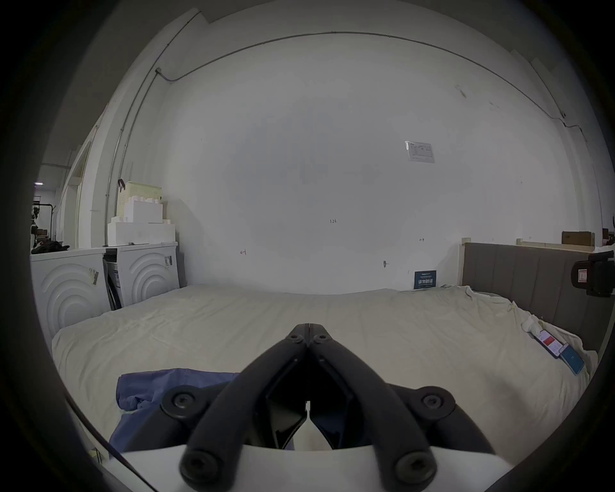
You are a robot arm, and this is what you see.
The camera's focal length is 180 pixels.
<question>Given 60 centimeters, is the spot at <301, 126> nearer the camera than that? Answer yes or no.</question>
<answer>No</answer>
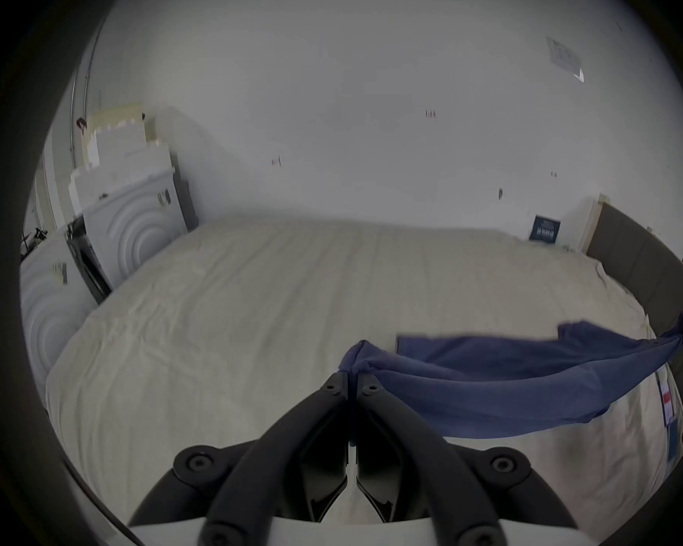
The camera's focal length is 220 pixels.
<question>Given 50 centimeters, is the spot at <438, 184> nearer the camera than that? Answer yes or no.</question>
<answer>No</answer>
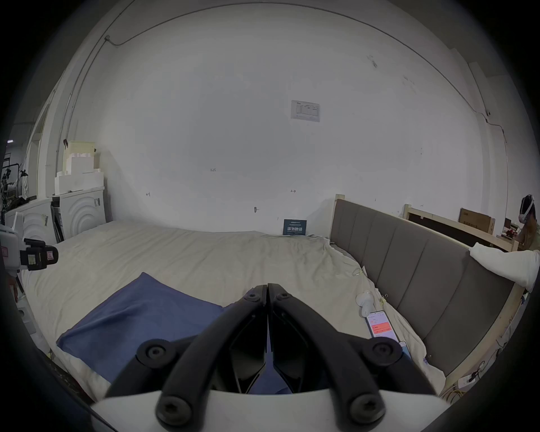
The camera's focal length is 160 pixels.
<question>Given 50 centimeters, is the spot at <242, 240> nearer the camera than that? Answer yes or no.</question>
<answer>No</answer>
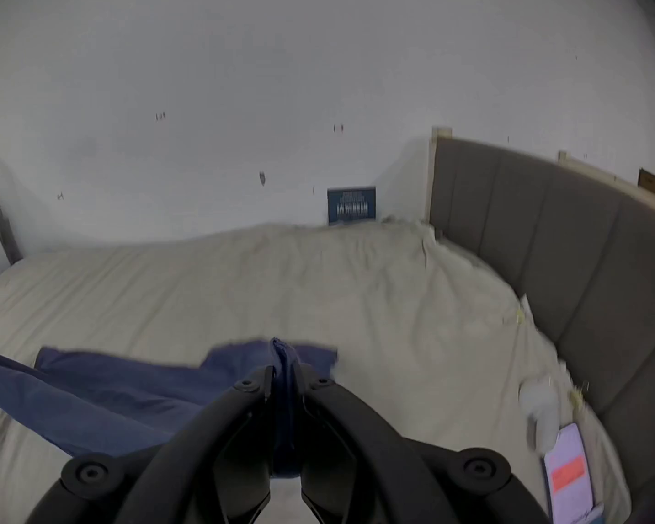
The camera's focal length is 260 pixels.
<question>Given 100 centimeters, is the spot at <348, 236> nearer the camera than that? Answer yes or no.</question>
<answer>Yes</answer>
